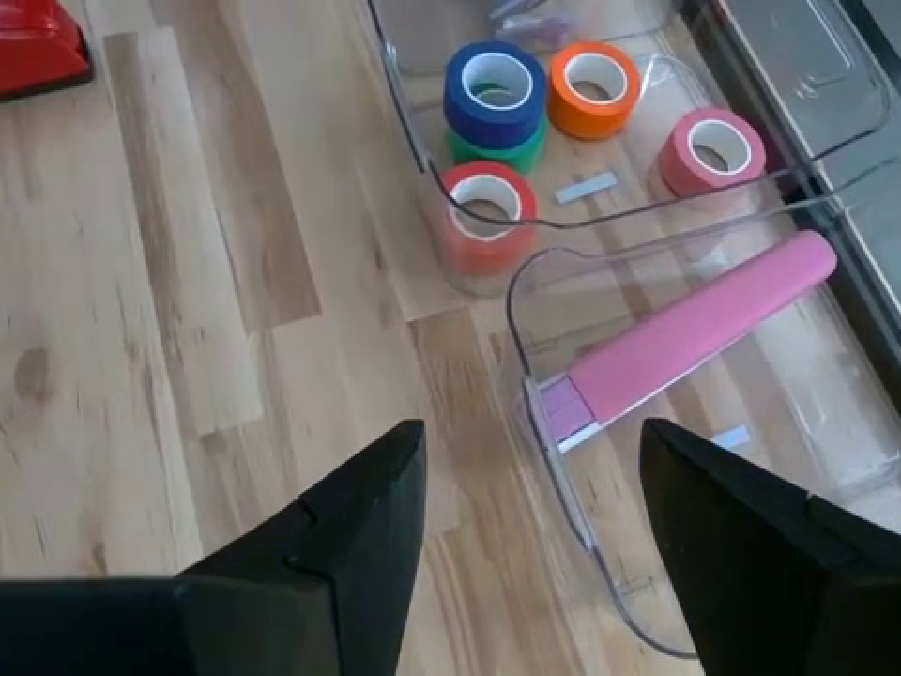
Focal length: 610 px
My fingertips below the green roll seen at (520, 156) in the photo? Yes.
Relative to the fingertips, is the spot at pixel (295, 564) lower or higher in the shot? The spot at pixel (295, 564) is lower in the shot.
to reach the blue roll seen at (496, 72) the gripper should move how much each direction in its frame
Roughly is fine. 0 inches to the left, 3 inches up, 12 inches forward.
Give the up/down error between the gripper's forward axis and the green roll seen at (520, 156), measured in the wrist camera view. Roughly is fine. 1 inch up.
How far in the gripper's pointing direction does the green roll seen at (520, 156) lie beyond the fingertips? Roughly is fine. 12 inches.
